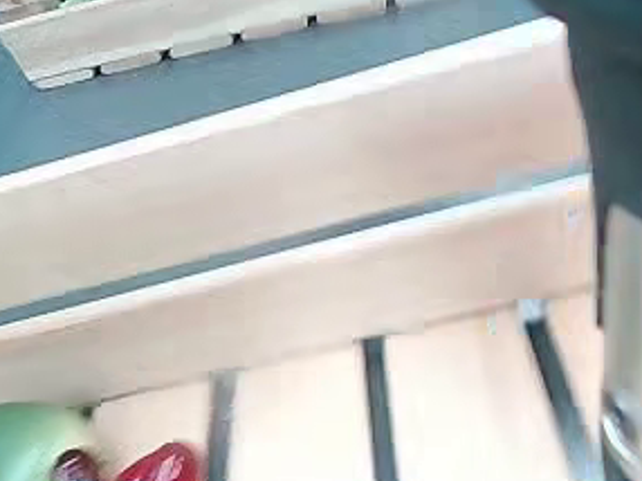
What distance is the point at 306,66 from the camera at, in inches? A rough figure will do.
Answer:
21 in, roughly.
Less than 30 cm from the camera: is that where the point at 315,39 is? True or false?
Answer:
false
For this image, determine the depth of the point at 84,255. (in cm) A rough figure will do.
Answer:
26 cm from the camera.
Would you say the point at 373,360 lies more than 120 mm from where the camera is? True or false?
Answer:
true
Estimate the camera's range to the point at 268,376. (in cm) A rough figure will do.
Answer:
It's 30 cm away.
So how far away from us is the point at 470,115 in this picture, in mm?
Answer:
223 mm, roughly.
